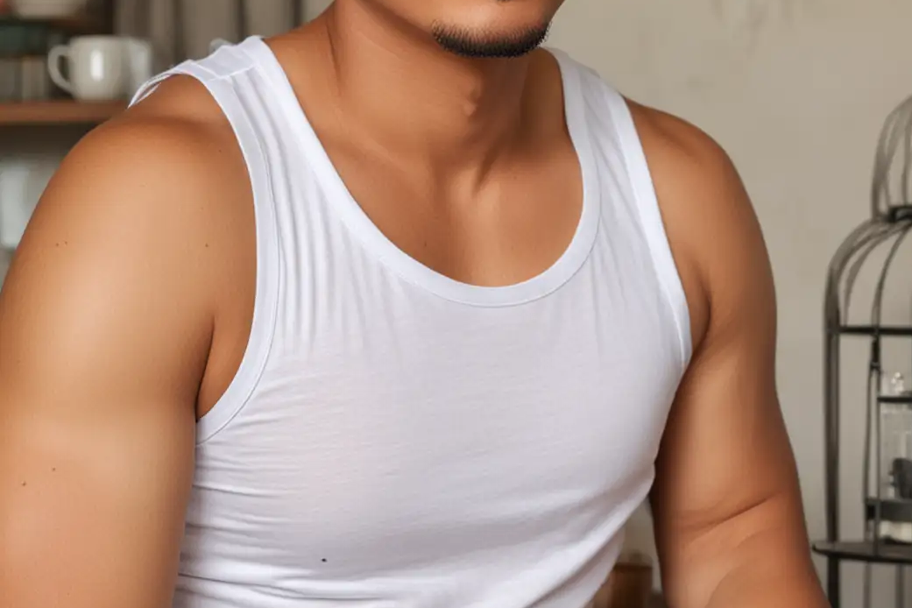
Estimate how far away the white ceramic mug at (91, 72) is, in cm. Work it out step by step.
Endpoints: (47, 69), (125, 69)
Actual size ≈ 10.9 cm
Size in the image = 125 − 47 = 78 px
Focal length ≈ 2000 px
Distance = focal length × actual size ÷ size in the image = 2000 × 10.9 ÷ 78 = 279.5 cm
